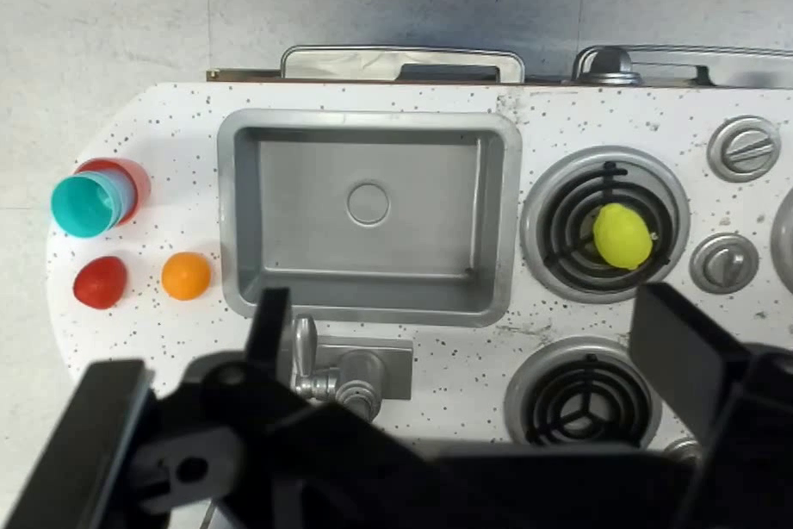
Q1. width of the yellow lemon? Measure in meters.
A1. 0.046 m

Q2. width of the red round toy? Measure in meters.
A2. 0.040 m

